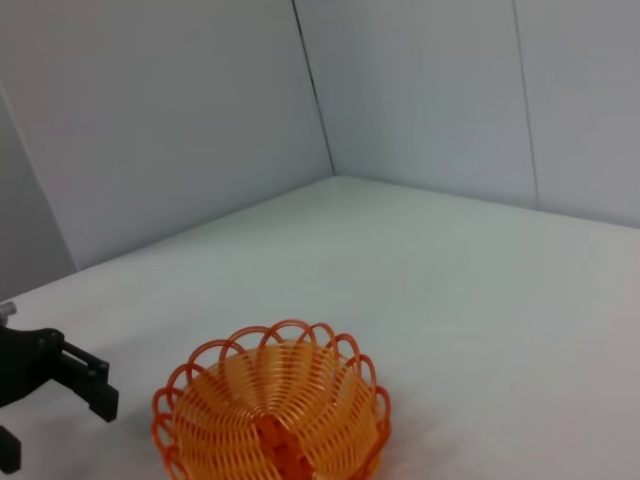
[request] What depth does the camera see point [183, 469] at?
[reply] About 36.0cm.
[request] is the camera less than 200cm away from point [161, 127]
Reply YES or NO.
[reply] YES.
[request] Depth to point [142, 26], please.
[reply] About 80.9cm.
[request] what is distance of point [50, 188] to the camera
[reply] About 80.7cm.
